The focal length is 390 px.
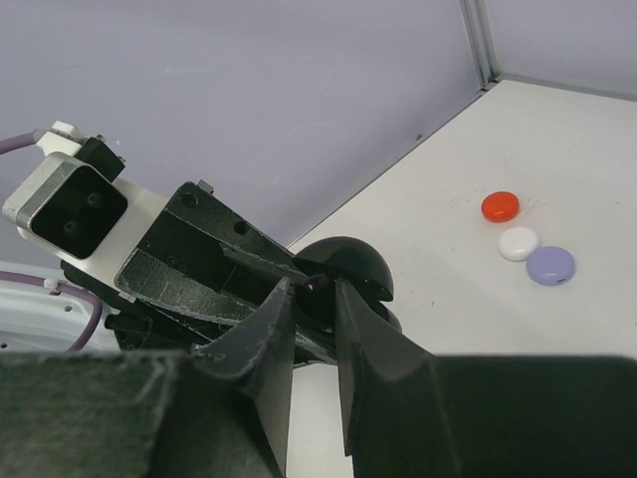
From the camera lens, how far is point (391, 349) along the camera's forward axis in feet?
0.269

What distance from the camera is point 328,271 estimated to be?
152 millimetres

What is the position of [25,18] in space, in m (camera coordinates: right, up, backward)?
(-0.372, 0.282, -0.486)

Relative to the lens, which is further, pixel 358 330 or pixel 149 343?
pixel 149 343

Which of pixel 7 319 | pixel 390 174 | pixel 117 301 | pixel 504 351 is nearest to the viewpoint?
pixel 117 301

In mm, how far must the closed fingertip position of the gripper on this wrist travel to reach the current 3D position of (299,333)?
25

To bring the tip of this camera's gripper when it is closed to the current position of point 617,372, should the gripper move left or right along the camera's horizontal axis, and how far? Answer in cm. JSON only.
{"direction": "right", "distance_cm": 2.7}

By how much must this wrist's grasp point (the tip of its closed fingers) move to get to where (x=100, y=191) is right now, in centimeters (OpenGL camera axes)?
(-11.2, 4.4, -4.9)

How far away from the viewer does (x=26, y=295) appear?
0.319 m

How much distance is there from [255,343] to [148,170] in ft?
2.076

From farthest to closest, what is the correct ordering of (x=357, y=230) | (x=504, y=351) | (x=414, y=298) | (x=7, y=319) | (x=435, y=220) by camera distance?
(x=357, y=230)
(x=435, y=220)
(x=414, y=298)
(x=504, y=351)
(x=7, y=319)

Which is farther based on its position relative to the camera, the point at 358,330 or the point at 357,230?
the point at 357,230

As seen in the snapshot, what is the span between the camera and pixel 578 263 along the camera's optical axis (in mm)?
447

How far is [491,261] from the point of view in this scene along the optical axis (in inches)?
19.81

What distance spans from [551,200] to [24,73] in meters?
0.729

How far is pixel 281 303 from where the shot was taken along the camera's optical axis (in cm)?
11.5

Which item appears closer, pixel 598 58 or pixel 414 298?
pixel 414 298

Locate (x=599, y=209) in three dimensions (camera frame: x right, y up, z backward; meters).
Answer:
(0.349, 0.040, -0.479)

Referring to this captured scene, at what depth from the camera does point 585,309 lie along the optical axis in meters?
0.411

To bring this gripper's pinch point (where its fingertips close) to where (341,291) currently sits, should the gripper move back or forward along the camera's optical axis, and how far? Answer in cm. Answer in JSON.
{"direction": "back", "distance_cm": 1.8}

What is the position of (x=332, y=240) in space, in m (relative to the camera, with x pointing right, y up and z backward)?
(0.005, 0.001, -0.157)

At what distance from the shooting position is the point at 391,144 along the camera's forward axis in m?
0.822

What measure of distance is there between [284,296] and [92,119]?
59.1cm

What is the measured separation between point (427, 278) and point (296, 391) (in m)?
0.235

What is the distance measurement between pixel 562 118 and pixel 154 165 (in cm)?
66.6

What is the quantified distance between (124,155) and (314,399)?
1.545 feet

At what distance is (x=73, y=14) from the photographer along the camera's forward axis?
1.651ft
